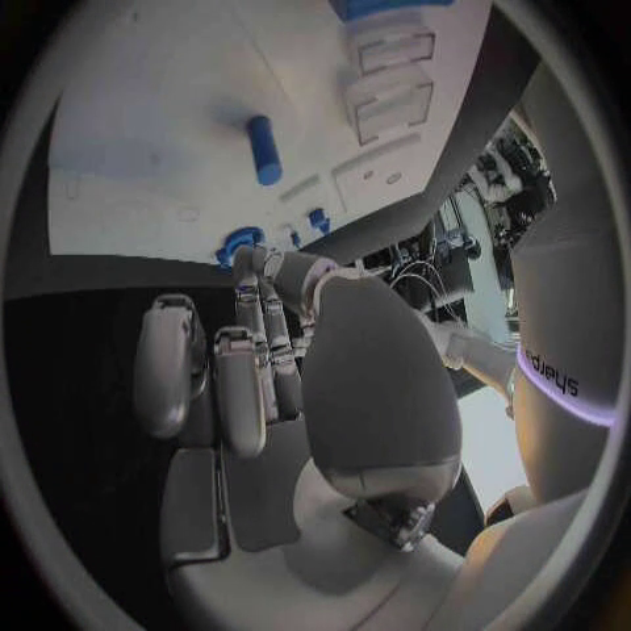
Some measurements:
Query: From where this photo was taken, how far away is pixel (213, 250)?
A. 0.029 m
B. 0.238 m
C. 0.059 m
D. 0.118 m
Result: B.
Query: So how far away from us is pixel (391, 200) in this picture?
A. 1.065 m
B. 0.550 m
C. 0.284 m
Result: C.
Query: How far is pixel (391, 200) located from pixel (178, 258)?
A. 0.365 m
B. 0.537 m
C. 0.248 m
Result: A.
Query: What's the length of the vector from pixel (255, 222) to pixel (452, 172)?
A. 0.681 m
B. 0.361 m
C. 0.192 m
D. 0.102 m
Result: B.
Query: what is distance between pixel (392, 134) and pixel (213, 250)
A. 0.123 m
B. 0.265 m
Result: B.
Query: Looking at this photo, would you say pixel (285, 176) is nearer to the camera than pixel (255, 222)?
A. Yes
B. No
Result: A.
